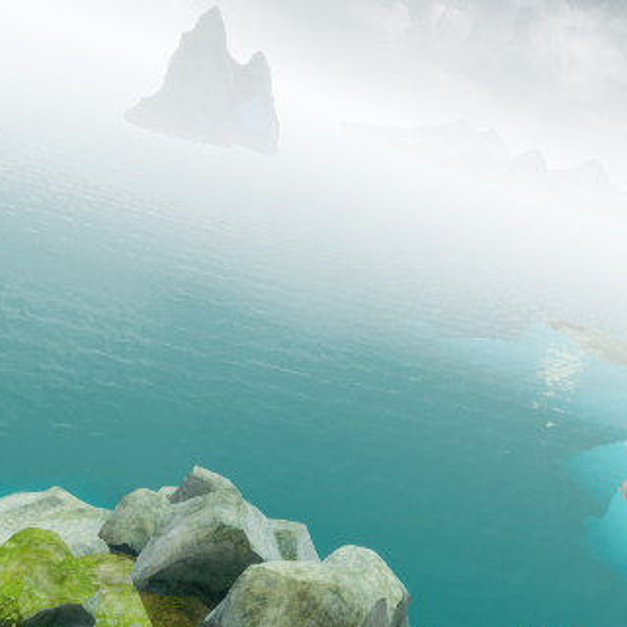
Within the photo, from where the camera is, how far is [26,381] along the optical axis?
54864mm

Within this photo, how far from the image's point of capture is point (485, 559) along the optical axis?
180ft

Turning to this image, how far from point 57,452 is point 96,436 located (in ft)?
10.8

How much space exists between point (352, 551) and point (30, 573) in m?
9.18

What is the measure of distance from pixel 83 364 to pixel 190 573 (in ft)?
175

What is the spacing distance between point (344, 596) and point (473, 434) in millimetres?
53970

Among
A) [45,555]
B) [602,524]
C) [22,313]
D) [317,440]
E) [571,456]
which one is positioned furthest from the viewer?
[22,313]

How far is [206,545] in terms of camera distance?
1789 cm

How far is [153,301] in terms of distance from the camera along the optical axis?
83.6 meters

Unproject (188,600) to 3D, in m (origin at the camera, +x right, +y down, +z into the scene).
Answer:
(-3.75, 8.67, 17.97)

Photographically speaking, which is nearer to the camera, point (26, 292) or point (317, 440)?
point (317, 440)

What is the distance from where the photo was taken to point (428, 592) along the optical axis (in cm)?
5238

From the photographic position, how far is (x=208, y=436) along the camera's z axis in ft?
160

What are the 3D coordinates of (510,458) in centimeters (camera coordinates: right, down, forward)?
(2031, 1503, 6105)

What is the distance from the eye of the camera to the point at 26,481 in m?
37.1

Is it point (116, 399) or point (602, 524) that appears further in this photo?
point (116, 399)

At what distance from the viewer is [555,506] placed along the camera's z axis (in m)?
54.0

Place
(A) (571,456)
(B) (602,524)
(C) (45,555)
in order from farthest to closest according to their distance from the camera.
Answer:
(A) (571,456), (B) (602,524), (C) (45,555)

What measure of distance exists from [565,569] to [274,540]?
33590 mm

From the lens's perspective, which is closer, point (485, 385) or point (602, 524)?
point (602, 524)

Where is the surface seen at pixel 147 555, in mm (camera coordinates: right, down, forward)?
(-5118, 7579, 18906)

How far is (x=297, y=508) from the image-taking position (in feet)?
147

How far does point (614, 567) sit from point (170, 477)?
32.9 metres
